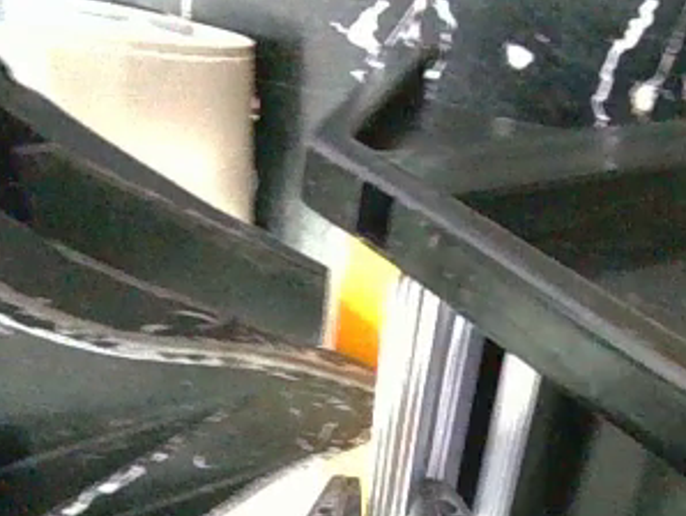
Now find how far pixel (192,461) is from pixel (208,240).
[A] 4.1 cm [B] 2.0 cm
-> [A] 4.1 cm
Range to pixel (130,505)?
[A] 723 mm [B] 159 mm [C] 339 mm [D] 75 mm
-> [B] 159 mm
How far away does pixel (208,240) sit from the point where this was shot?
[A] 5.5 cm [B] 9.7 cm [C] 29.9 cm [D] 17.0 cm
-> [D] 17.0 cm
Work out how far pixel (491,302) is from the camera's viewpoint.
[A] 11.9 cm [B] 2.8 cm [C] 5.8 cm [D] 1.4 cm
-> [A] 11.9 cm
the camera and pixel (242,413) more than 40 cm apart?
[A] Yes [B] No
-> [B] No
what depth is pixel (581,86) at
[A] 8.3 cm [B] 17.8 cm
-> [B] 17.8 cm
